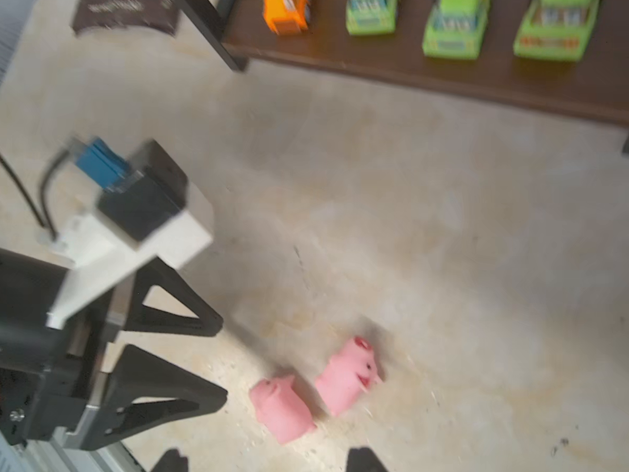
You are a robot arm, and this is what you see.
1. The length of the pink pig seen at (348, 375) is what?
Somewhere around 1.7 in.
